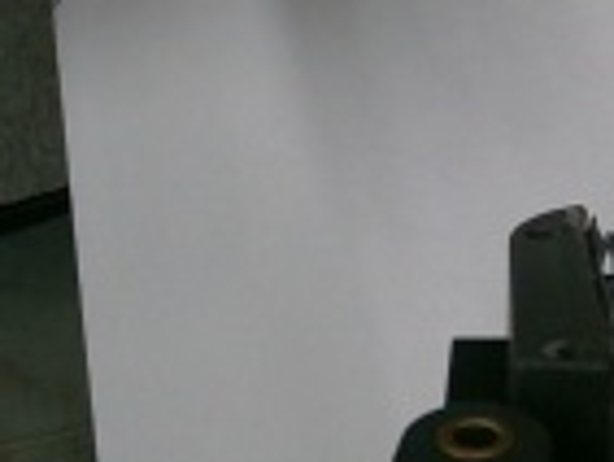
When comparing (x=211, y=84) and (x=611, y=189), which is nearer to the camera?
(x=611, y=189)

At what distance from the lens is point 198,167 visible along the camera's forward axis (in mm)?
298

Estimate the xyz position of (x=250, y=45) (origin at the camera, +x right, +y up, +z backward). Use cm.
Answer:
(-1.7, 5.9, -31.1)

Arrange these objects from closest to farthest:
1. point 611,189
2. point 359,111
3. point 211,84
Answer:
point 611,189
point 359,111
point 211,84

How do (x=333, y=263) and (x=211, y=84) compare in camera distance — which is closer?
(x=333, y=263)

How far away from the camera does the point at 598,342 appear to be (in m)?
0.076

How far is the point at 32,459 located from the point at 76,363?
0.126 feet

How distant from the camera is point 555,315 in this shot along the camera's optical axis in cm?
8.1

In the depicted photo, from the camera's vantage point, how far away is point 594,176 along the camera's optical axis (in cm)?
25.5

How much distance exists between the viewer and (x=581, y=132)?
26.1 cm

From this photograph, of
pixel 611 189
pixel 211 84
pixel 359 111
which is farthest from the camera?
pixel 211 84

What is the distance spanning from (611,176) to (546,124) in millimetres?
25

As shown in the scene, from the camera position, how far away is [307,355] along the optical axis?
0.262 metres

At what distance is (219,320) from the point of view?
0.902 ft

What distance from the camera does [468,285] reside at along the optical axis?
0.254 m

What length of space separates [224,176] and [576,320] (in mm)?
221

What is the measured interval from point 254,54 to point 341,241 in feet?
0.243

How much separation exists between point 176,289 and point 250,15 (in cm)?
9.4

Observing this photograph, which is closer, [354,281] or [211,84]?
[354,281]

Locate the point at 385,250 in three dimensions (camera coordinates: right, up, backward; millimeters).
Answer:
(23, -6, -267)

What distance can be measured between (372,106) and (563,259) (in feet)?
0.653

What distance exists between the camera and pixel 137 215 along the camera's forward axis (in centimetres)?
29.8

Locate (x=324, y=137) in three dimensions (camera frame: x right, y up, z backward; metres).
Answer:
(0.006, 0.028, -0.288)
